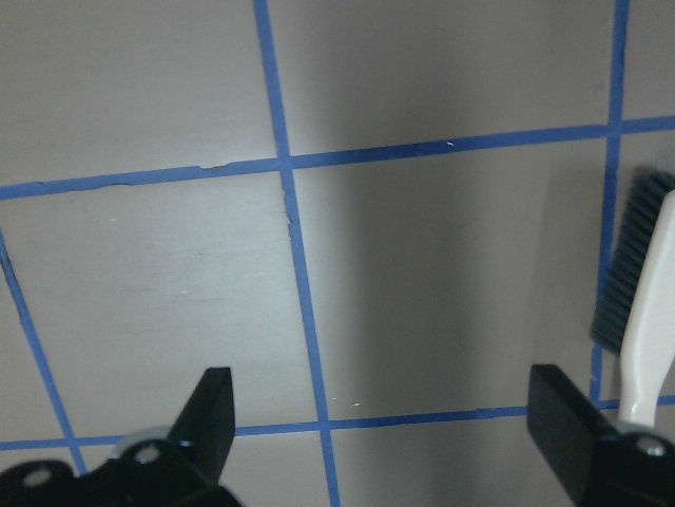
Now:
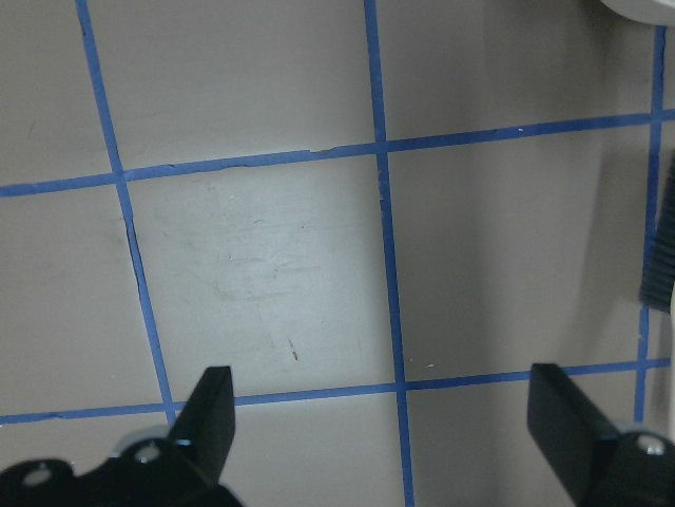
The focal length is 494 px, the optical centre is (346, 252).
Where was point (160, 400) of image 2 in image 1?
[61, 436]
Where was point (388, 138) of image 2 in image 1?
[292, 153]
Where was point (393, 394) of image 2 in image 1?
[316, 433]
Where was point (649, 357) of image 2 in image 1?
[601, 398]
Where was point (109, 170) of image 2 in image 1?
out of view
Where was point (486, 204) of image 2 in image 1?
[412, 230]
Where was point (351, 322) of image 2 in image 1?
[263, 358]
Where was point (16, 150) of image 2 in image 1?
out of view
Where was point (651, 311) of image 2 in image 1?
[604, 351]
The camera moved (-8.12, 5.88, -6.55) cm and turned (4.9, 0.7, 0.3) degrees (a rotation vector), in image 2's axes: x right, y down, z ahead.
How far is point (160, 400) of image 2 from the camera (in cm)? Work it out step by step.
In image 1: (61, 436)
Lens distortion: small
Without the rotation = (61, 436) rotated by (-4.9, -0.7, -0.3) degrees = (43, 489)
Shift in x = 43 - 160 = -117 px
Pixels from centre = 43 - 346 = -303 px
Depth = (focal length * move right - pixels from centre * move ahead) / shift = (494 * (-8.12) - (-303) * (-6.55)) / (-117) = (-4011.28 - 1984.65) / (-117) = -5995.93 / (-117) = 51.2 cm
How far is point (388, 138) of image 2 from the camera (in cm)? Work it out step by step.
In image 1: (292, 153)
Lens distortion: small
Without the rotation = (292, 153) rotated by (-4.9, -0.7, -0.3) degrees = (286, 196)
Shift in x = 286 - 388 = -102 px
Pixels from centre = 286 - 346 = -60 px
Depth = (focal length * move right - pixels from centre * move ahead) / shift = (494 * (-8.12) - (-60) * (-6.55)) / (-102) = (-4011.28 - 393) / (-102) = -4404.28 / (-102) = 43.2 cm
